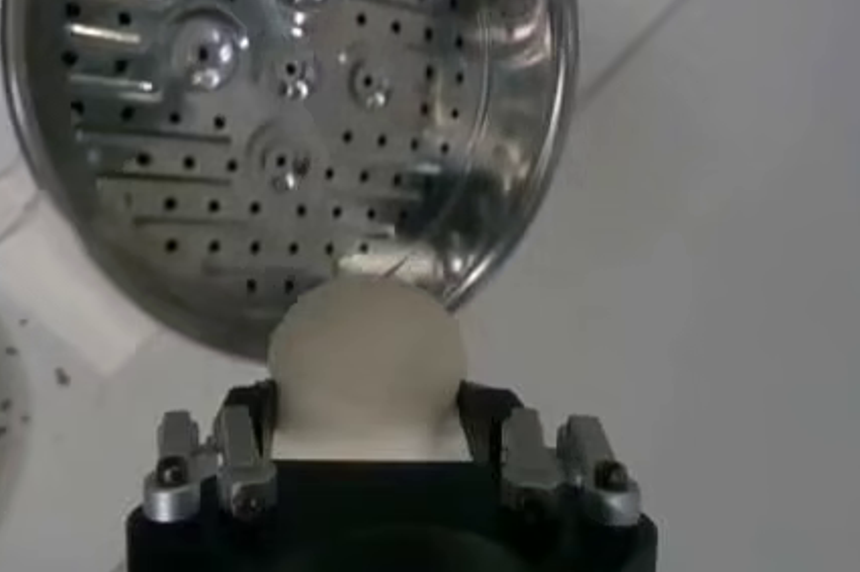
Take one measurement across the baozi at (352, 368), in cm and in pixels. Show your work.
Real size ≈ 7.0 cm
Edges: (270, 368), (466, 368)
Apparent size = 466 − 270 = 196 px
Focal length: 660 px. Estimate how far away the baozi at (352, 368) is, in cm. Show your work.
Depth = focal length × real size ÷ apparent size = 660 × 7.0 ÷ 196 = 23.6 cm
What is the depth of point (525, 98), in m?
0.388
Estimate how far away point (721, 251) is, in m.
0.825
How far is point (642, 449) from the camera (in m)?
0.824
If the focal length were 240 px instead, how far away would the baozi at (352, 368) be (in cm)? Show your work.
Depth = focal length × real size ÷ apparent size = 240 × 7.0 ÷ 196 = 8.6 cm
